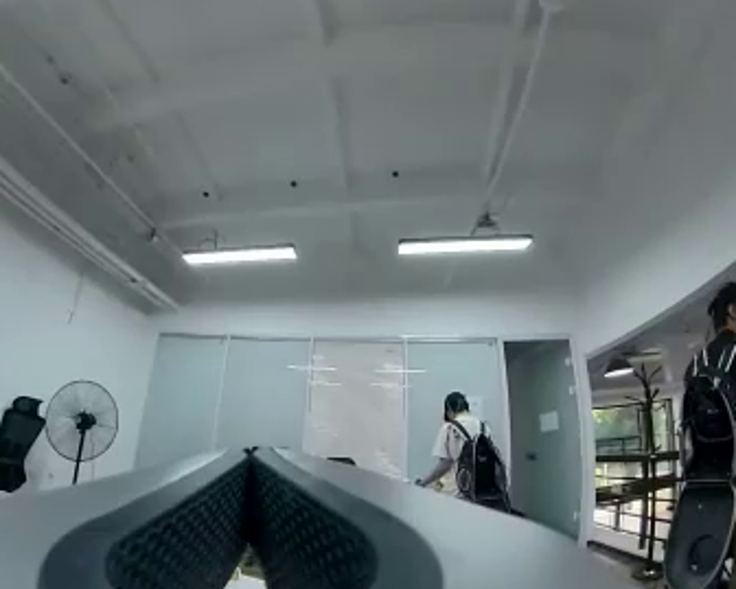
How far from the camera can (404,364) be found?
4.065 metres

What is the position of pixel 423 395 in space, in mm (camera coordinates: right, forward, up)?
(684, 3924, -1169)

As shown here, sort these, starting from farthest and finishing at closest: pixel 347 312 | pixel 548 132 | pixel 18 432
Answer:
pixel 347 312, pixel 548 132, pixel 18 432

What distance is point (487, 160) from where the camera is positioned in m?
3.374

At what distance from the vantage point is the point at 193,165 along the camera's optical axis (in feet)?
10.176

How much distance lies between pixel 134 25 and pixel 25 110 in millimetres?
1563

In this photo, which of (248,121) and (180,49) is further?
(248,121)

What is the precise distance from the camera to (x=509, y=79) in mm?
2514

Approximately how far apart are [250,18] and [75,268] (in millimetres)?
3163

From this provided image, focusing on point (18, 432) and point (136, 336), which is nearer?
point (18, 432)

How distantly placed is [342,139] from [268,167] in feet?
2.827

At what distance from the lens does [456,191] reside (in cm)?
365.4

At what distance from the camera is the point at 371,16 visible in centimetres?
202.8

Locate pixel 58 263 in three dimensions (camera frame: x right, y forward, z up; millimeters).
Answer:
(-3249, 2485, 358)

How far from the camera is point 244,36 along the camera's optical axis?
6.590 ft

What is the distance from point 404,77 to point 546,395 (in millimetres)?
4228

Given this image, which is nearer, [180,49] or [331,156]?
[180,49]

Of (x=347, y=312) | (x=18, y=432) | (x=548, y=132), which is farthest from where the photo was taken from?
(x=347, y=312)

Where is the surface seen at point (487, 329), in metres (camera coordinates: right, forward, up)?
(1.506, 4.269, -0.428)

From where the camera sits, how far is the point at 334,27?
6.800ft

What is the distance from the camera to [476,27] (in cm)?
213.7

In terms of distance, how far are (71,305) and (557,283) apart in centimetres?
608.7

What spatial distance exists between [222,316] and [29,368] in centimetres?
253.9
